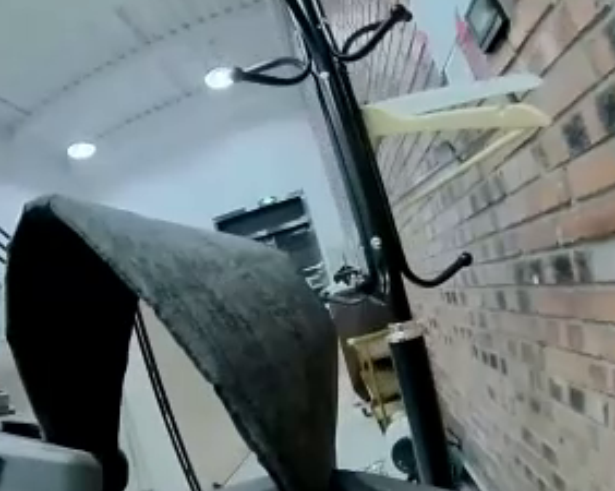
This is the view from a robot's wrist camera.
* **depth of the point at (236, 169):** 228.5 in
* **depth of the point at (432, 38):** 26.5 in
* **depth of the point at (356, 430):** 83.8 in
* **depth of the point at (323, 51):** 17.6 in
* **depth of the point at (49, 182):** 209.0 in
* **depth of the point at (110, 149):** 234.9 in
